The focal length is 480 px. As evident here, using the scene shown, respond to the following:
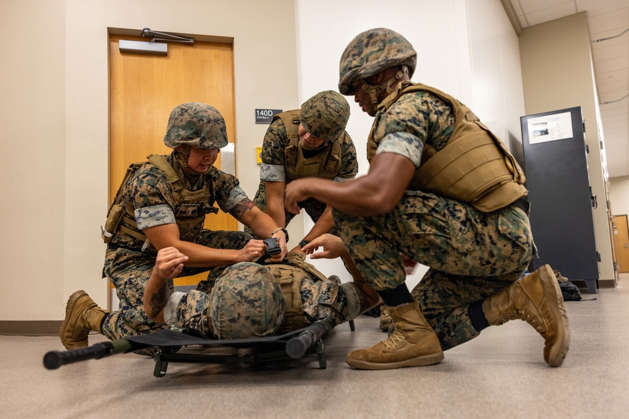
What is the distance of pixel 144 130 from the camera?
12.1 ft

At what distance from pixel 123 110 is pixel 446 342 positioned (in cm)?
302

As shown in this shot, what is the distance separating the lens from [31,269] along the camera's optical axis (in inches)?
135

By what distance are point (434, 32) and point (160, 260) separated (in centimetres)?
327

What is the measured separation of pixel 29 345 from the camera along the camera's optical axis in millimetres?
2768

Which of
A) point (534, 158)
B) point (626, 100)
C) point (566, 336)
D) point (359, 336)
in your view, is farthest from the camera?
point (626, 100)

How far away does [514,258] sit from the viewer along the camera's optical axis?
1.59 metres

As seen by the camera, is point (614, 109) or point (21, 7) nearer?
point (21, 7)

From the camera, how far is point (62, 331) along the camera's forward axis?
2.39 m

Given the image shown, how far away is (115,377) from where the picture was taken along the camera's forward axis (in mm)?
1716

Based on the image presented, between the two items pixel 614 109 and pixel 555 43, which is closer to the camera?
pixel 555 43

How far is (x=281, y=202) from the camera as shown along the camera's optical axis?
282cm

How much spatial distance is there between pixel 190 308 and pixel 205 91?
2.57 meters

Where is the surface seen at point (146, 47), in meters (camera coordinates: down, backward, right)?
(-1.26, -3.71, -1.31)

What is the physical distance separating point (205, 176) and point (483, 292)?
142 cm

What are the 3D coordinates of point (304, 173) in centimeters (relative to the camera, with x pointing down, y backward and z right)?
(-21, -277, -6)

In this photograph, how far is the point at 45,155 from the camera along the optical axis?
3.49 metres

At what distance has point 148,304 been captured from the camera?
1.74 metres

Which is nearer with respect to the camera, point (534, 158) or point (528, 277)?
point (528, 277)

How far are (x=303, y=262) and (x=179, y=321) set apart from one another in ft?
1.92

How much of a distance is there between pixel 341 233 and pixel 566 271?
4.25m

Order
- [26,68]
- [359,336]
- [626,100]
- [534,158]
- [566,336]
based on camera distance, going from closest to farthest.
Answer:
[566,336] < [359,336] < [26,68] < [534,158] < [626,100]

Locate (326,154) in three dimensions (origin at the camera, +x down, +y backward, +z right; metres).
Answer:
(-0.32, -2.74, 0.07)
